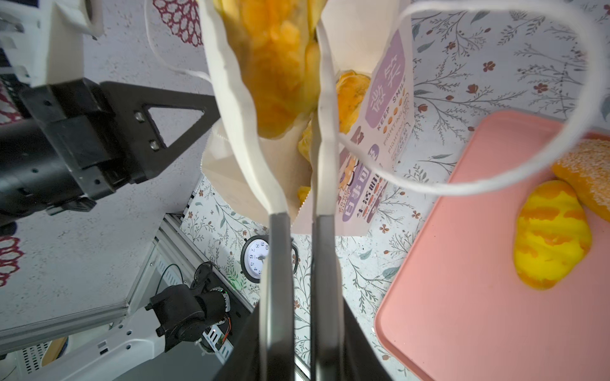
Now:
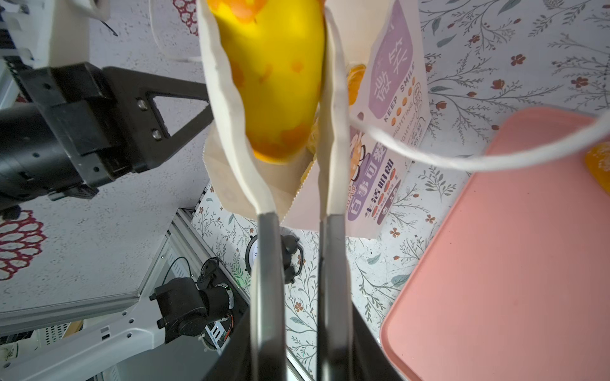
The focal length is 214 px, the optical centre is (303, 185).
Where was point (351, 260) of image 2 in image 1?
[344, 257]
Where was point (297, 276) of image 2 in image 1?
[293, 275]
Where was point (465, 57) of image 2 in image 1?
[443, 63]
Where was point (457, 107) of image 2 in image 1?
[437, 109]
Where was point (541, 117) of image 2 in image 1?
[509, 119]
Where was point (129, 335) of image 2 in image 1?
[128, 347]
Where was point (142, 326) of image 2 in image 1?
[141, 336]
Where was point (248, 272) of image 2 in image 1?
[244, 275]
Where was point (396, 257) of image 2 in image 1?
[386, 252]
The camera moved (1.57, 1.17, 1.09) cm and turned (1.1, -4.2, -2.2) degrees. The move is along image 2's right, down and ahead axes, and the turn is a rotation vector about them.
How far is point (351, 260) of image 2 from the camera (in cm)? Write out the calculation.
Same point in image 1: (344, 257)
Lens distortion: small
Without the rotation = (344, 257) rotated by (-1.1, 4.2, 2.2) degrees = (358, 265)
Shift in x = 358 - 351 = 7 px, too small to triangulate
Depth ~ 36.7 cm
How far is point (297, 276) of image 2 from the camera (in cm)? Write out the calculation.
Same point in image 1: (293, 275)
Lens distortion: small
Without the rotation = (293, 275) rotated by (-1.1, 4.2, 2.2) degrees = (305, 280)
Shift in x = 305 - 297 = 8 px, too small to triangulate
Depth ~ 40.9 cm
